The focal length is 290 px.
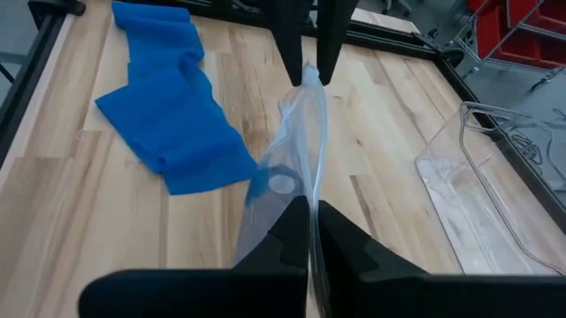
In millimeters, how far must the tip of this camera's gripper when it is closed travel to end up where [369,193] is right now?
282

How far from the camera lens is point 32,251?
22.5cm

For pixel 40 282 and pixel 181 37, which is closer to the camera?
pixel 40 282

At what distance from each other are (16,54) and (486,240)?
1.841 m

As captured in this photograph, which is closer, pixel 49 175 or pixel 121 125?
pixel 49 175

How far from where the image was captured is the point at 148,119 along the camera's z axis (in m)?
0.322

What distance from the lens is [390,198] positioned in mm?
379

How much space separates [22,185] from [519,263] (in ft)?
1.880

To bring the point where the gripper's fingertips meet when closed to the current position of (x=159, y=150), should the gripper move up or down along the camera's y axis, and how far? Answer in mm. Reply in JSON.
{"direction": "up", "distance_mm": 28}

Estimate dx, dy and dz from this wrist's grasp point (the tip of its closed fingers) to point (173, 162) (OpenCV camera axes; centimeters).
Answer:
(-12.3, -1.5, 18.0)

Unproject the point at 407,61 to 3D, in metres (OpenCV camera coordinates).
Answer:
(0.274, -0.221, 0.638)

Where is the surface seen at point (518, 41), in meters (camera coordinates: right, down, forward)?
(2.118, -1.068, 2.567)

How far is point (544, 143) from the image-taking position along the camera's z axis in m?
2.529

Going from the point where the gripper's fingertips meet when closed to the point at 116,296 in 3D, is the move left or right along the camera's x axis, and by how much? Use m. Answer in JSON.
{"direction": "left", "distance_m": 0.031}

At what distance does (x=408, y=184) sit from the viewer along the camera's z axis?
1.327 ft

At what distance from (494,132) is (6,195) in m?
0.721

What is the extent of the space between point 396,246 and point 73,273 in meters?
0.320

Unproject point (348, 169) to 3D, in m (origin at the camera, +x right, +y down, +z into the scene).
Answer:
(0.086, 0.013, 0.386)

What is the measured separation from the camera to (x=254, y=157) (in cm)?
34.9

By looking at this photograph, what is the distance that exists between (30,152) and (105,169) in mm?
67

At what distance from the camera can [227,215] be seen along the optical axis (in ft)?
0.967

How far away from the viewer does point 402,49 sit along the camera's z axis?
640mm

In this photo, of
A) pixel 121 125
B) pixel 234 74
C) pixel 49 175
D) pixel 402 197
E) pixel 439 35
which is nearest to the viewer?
pixel 49 175

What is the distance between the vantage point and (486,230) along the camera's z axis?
1.310ft

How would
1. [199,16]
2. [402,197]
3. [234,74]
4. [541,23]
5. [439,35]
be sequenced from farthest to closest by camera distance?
[439,35] > [541,23] > [199,16] > [234,74] > [402,197]

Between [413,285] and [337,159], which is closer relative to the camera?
[413,285]

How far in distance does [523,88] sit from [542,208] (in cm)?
349.9
